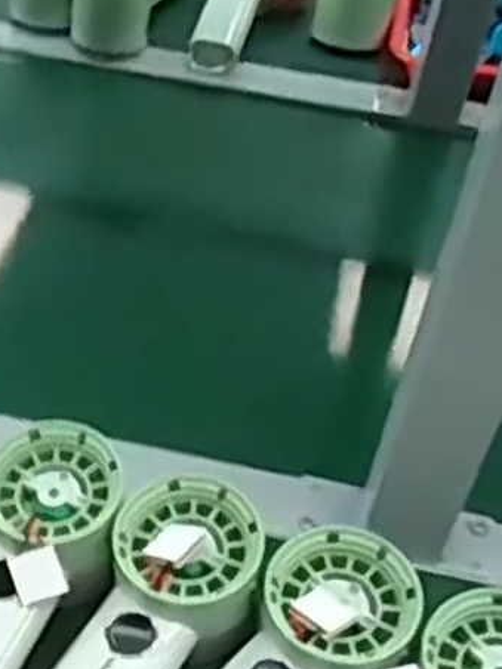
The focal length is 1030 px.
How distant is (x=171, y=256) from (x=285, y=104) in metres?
0.155

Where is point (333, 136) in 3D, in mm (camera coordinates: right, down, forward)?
(66, -159, 867)

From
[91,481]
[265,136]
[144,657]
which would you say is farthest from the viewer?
[265,136]

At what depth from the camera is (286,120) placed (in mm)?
880

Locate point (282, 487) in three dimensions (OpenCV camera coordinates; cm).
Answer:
(1.6, 8.0, 53.9)

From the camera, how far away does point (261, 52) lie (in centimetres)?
94.9

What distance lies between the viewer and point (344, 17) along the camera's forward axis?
0.917 meters

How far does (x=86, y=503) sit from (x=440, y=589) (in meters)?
0.186

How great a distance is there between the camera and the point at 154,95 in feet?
2.952

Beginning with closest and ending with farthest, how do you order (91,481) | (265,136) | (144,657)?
(144,657)
(91,481)
(265,136)

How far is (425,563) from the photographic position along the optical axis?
517 millimetres

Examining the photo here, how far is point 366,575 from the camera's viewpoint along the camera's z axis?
444 millimetres

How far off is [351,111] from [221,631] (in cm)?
52.5

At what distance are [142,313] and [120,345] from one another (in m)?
0.038

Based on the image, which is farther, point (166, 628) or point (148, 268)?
point (148, 268)

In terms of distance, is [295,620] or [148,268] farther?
[148,268]

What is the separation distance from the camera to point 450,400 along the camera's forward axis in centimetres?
44.9

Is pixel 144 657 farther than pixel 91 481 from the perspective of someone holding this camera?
No

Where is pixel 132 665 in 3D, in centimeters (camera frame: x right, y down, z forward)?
(-4.8, 13.5, 40.9)

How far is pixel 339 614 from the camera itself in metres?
0.426

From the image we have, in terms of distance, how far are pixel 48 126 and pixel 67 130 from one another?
0.68 inches

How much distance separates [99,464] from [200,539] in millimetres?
66

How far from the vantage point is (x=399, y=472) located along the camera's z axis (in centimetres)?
48.6
